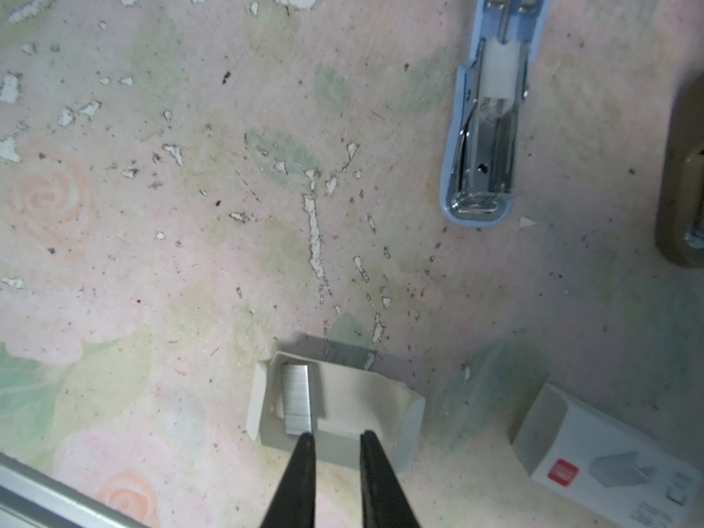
### How far off is the spot at pixel column 590, row 104 from whoever took this picture?
12.9 cm.

### Checking: how far is the white cardboard sleeve at column 608, row 462 from the spot at pixel column 11, row 88?
27.9 cm.

### distance camera the white cardboard sleeve at column 608, row 462
11.3 cm.

### Is the spot at pixel column 82, row 369 at less than 6 cm from the camera?
No.

### How far away from the viewer does the spot at pixel column 11, row 88 sit?
12.5 cm.

### dist the spot at pixel column 429, row 130 to the spot at pixel column 389, row 183?
2.6 cm.

### I want to know how far the spot at pixel column 541, row 499 is from the camera.
13.0 cm.

### For this image, determine the depth of the spot at pixel column 473, row 358.
12.9 cm.

